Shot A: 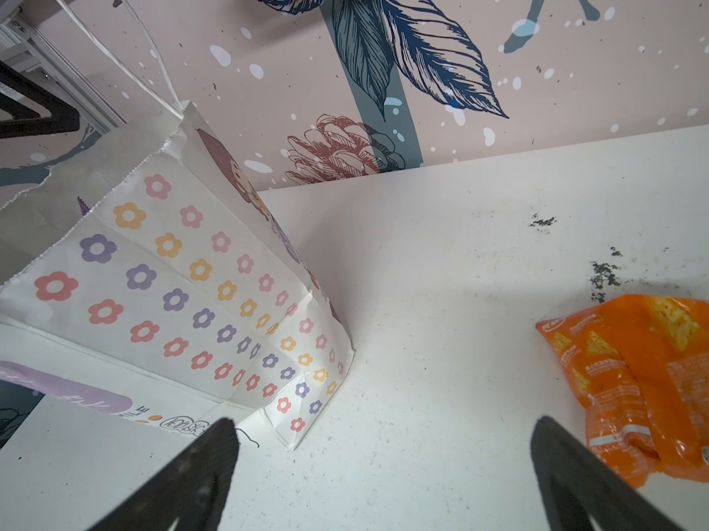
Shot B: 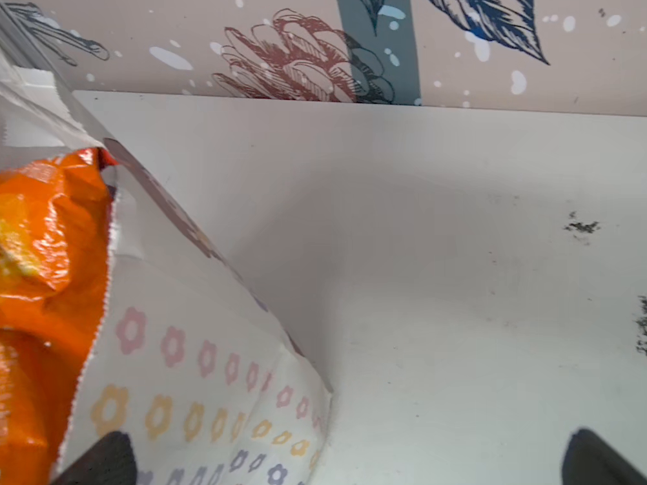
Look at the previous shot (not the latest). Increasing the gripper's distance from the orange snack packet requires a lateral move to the left.
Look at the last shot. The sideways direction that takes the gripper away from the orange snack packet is right.
